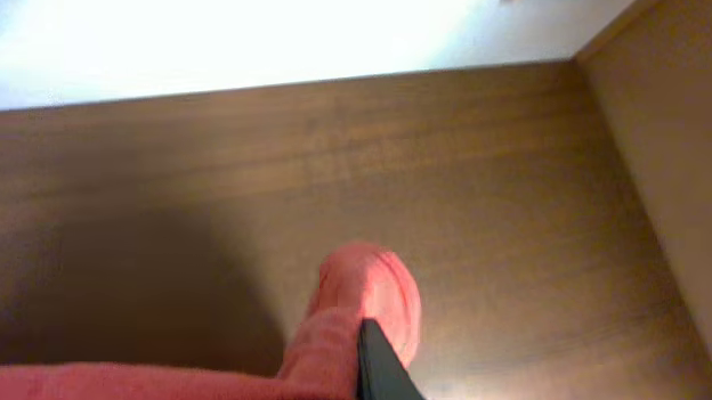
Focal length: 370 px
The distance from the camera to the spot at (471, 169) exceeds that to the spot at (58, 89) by 11.1 cm.
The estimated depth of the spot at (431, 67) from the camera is 54.5 cm.
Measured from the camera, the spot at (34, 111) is 42.7 cm away.
